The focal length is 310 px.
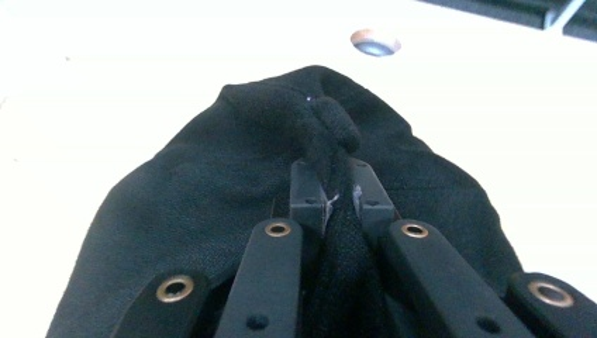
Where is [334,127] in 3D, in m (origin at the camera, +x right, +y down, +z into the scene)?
(0.016, -0.019, 0.138)

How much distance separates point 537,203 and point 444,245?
0.621 feet

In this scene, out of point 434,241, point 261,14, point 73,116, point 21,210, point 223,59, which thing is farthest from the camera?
point 261,14

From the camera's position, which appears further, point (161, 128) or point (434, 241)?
point (161, 128)

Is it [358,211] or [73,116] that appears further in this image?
[73,116]

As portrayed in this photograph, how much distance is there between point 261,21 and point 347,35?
0.289 ft

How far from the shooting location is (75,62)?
0.271 meters

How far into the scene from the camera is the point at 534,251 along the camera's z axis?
188 millimetres

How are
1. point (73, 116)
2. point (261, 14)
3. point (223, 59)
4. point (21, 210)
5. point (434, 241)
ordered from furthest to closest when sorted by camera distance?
1. point (261, 14)
2. point (223, 59)
3. point (73, 116)
4. point (21, 210)
5. point (434, 241)

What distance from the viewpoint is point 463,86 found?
26.5 centimetres

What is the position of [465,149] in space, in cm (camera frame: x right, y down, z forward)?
(12.5, -1.4, 22.8)

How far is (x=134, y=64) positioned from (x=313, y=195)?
0.258 m

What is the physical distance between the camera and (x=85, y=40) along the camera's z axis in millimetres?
289

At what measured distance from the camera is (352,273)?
7.7 centimetres

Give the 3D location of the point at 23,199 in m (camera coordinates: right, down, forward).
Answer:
(-0.180, 0.020, 0.199)

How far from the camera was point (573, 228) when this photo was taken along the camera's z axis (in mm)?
196

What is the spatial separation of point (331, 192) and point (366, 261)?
0.075 ft

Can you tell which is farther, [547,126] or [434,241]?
[547,126]

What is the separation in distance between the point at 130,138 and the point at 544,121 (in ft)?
1.065

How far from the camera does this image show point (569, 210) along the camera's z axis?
0.203 m

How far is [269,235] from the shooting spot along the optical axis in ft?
0.241

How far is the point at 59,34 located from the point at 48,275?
24.1 centimetres

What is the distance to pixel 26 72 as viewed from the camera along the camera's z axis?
26.3cm
